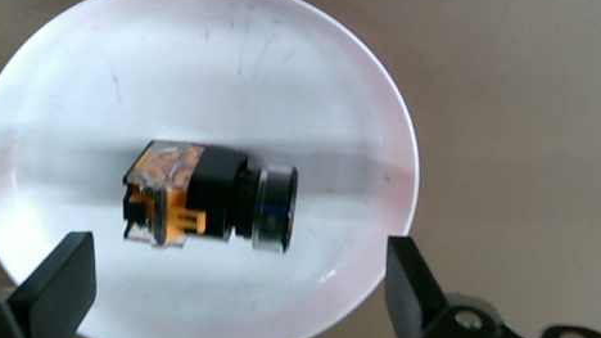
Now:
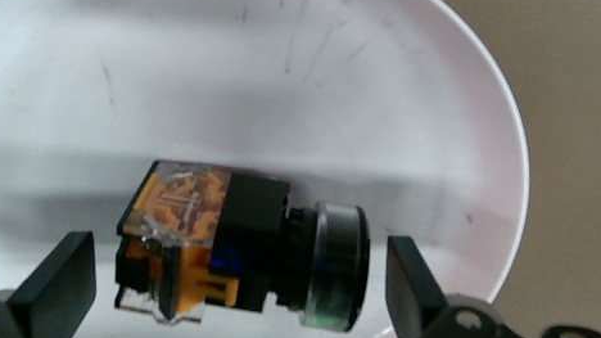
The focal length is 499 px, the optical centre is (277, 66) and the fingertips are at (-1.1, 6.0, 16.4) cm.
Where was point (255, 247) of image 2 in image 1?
[216, 191]
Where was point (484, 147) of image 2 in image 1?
[387, 124]
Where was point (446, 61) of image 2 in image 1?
[351, 61]
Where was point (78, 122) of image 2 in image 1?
[97, 114]
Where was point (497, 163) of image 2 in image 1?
[397, 136]
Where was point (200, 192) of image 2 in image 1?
[182, 159]
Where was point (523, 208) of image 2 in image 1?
[417, 169]
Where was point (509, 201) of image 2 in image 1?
[409, 164]
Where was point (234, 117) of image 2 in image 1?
[205, 107]
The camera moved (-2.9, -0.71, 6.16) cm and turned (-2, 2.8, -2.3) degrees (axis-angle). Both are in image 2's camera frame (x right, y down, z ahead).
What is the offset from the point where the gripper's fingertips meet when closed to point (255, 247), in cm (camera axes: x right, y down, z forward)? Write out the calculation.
Same point in image 1: (216, 191)
Lens distortion: small
With the camera's turn undone = (216, 191) rotated by (2, -2.8, 2.3) degrees = (187, 170)
Disparity in y = 170 − 247 = -77 px
Pixels from centre = 170 − 66 = 104 px
Depth = (focal length × move down − pixels from centre × move ahead) / disparity = (499 × (-0.71) − 104 × 6.16) / (-77) = (-354.29 − 640.64) / (-77) = -994.93 / (-77) = 12.9 cm
Right of the camera = (x − centre x) × depth / focal length = (255 − 277) × 12.9 / 499 = -0.6 cm
Down from the camera = (y − centre y) × depth / focal length = (247 − 66) × 12.9 / 499 = 4.7 cm
Offset = (right, down, depth) − fingertips = (-0.6, 4.7, 12.9) − (-1.1, 6.0, 16.4) = (0.5, -1.3, -3.5) cm
Between the fingers? maybe
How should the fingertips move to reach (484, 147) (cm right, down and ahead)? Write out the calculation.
Same point in image 1: (387, 124)
Lens distortion: small
With the camera's turn undone = (387, 124) rotated by (2, -2.8, 2.3) degrees = (359, 110)
Disparity in x = 359 − 484 = -125 px
Pixels from centre = 359 − 277 = 82 px
Depth = (focal length × move right − pixels from centre × move ahead) / disparity = (499 × (-2.9) − 82 × 6.16) / (-125) = (-1447.1 − 505.12) / (-125) = -1952.22 / (-125) = 15.6 cm
Right of the camera = (x − centre x) × depth / focal length = (484 − 277) × 15.6 / 499 = 6.5 cm
Down from the camera = (y − centre y) × depth / focal length = (147 − 66) × 15.6 / 499 = 2.5 cm
Offset = (right, down, depth) − fingertips = (6.5, 2.5, 15.6) − (-1.1, 6.0, 16.4) = (7.6, -3.5, -0.8) cm
Between the fingers? no
